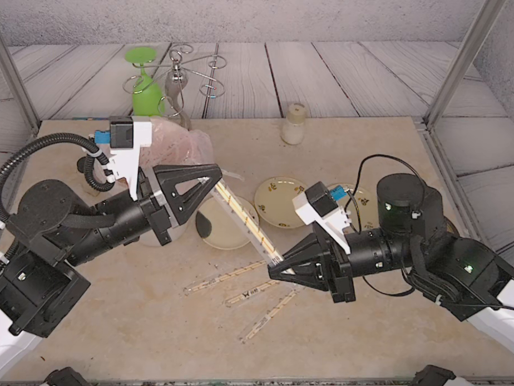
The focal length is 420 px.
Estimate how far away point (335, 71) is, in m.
1.153
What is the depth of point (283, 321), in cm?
86.4
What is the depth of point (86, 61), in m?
1.117
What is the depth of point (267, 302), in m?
0.886
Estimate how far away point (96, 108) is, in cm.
124.6
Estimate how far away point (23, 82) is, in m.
1.167
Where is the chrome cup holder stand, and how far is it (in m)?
(178, 69), 0.924 m
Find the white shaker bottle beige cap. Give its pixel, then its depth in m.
(293, 131), 1.166 m
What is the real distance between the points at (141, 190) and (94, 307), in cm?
53.6
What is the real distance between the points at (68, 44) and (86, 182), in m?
0.703
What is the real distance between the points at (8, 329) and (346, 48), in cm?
98.4
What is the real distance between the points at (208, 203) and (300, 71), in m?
0.447
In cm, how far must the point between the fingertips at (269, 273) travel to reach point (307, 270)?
5.5
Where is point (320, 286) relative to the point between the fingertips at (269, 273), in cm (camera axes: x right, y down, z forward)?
6.4, 1.1, -1.9
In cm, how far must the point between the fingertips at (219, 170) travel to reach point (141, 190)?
10.2
